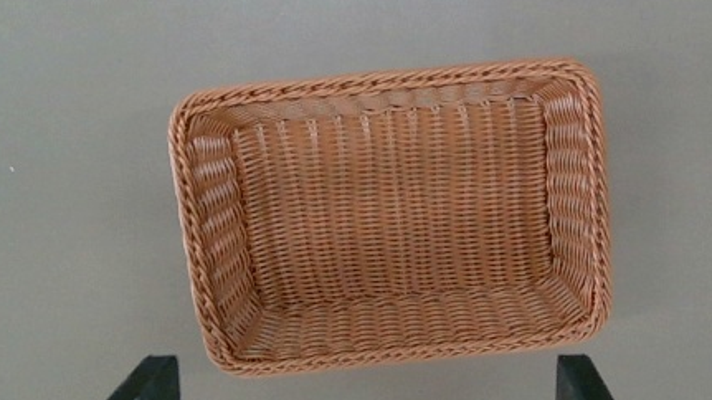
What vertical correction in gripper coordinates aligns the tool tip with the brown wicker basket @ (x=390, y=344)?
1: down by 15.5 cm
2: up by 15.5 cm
1
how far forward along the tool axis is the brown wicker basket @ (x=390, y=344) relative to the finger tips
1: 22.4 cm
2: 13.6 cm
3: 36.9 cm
3
